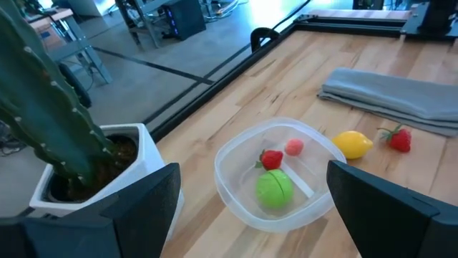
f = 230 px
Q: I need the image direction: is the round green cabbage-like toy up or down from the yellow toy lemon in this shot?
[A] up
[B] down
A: [B] down
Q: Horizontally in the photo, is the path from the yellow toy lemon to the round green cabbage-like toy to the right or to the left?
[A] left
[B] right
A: [A] left
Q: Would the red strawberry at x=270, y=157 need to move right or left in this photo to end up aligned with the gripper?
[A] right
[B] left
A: [B] left
